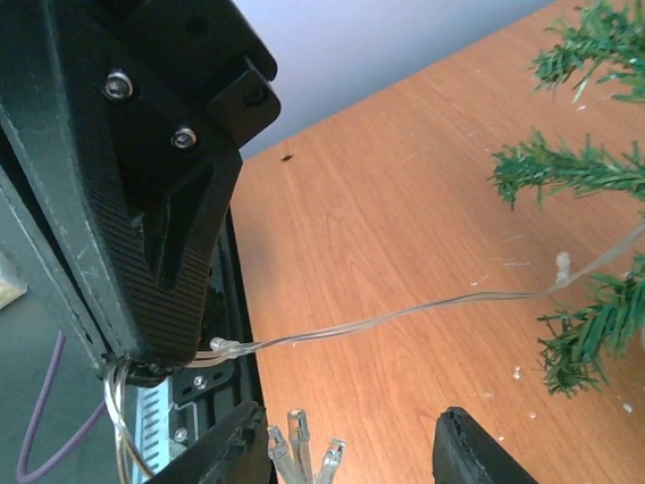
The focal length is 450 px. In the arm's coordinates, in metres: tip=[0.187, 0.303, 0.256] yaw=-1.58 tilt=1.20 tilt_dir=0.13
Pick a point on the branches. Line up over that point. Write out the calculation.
Branches: pixel (638, 177)
Spot straight below the gripper: below the picture
Error right in the picture ~ 0.113 m
Error up in the picture ~ 0.130 m
Picture right, in the arm's axes = (cos(yaw), sin(yaw)) = (cos(-1.58), sin(-1.58)) = (-0.009, -1.000)
Picture up, in the arm's axes = (-sin(yaw), cos(yaw)) = (1.000, -0.009)
Move = error right * picture right + error up * picture up = 0.113 * (-0.009, -1.000) + 0.130 * (1.000, -0.009) = (0.129, -0.114) m
Goal = tip + move = (0.187, 0.303) + (0.129, -0.114) = (0.316, 0.189) m
Distance to move = sqrt(0.129**2 + (-0.114)**2) = 0.172 m
Lined up to begin with (within 0.02 m)? 0.172 >= 0.02, so no
